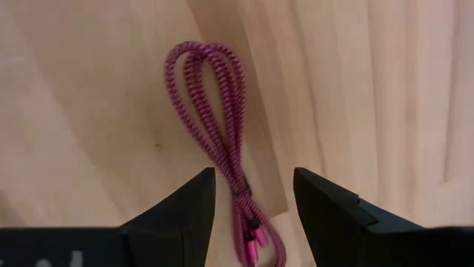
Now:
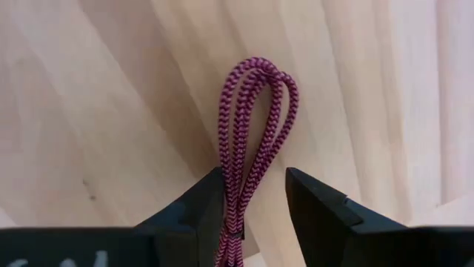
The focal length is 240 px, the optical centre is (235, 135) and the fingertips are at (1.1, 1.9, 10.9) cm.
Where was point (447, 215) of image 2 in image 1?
[448, 193]
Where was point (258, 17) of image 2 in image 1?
out of view
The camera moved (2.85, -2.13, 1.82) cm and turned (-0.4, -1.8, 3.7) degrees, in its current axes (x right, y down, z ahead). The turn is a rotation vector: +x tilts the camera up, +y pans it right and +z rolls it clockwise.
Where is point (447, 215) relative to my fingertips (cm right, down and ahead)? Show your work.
Same point in image 1: (448, 193)
Lens distortion: small
Without the rotation = (448, 193) rotated by (0.4, 1.8, -3.7) degrees = (465, 178)
Parallax in y = 178 - 215 = -37 px
Pixels from centre = 178 - 135 = 43 px
Depth = (focal length * move down - pixels from centre * move ahead) / parallax = (240 * (-2.13) - 43 * 1.82) / (-37) = (-511.2 - 78.26) / (-37) = -589.46 / (-37) = 15.9 cm
Right of the camera ≈ 14.2 cm
Down from the camera ≈ 5.4 cm
From the fingertips = (right, down, depth) - fingertips = (14.2, 5.4, 15.9) - (1.1, 1.9, 10.9) = (13.1, 3.5, 5.0) cm
Between the fingers? no
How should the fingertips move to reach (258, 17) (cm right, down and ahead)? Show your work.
Same point in image 1: out of view, so can't triangulate
Depth ≈ 9.8 cm
Right of the camera = (x - centre x) * depth / focal length = (258 - 235) * 9.8 / 240 = 0.9 cm
Down from the camera = (y - centre y) * depth / focal length = (17 - 135) * 9.8 / 240 = -4.8 cm
From the fingertips = (right, down, depth) - fingertips = (0.9, -4.8, 9.8) - (1.1, 1.9, 10.9) = (-0.2, -6.7, -1.1) cm
Between the fingers? no
